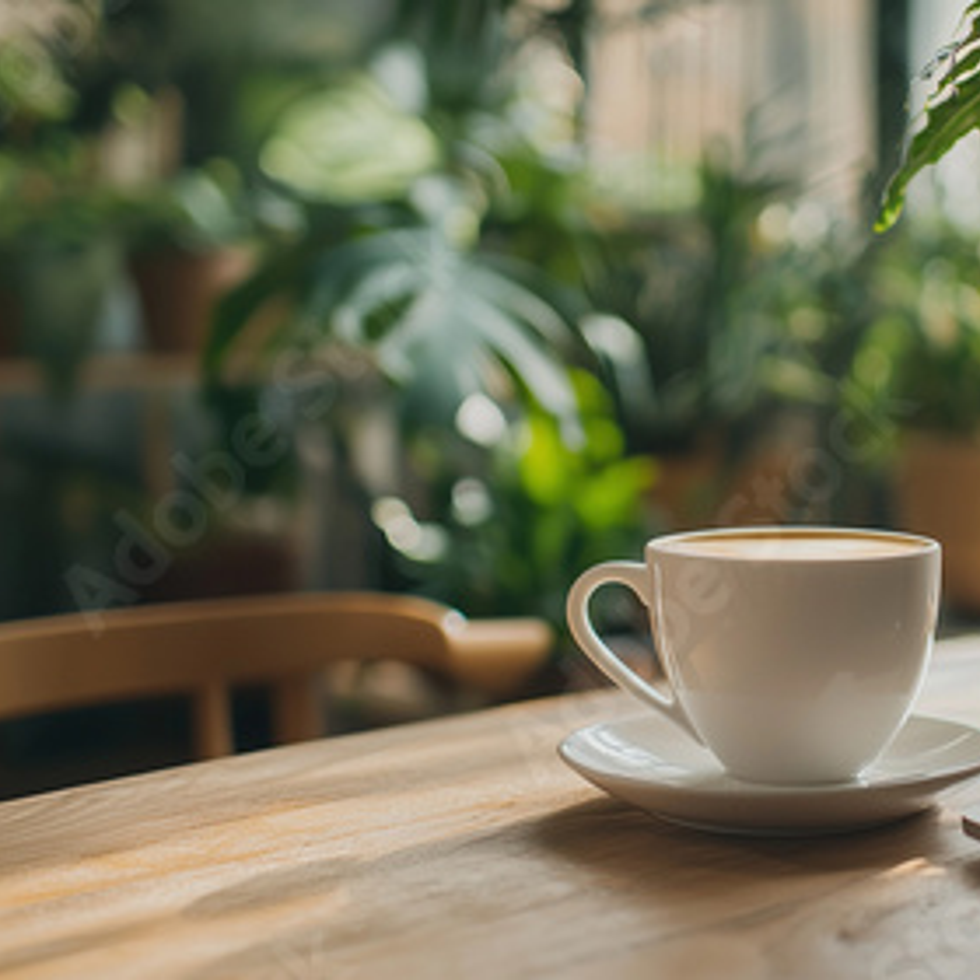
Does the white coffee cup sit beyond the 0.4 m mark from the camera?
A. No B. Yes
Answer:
B. Yes
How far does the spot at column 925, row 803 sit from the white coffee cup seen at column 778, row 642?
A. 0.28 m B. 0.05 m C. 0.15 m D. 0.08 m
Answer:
D. 0.08 m
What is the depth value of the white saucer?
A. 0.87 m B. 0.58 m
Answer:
A. 0.87 m
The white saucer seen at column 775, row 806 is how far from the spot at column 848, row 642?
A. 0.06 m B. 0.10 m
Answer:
A. 0.06 m
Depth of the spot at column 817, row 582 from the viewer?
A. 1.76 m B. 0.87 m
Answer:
B. 0.87 m
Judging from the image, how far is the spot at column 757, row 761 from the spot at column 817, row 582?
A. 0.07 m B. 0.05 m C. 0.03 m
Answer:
A. 0.07 m
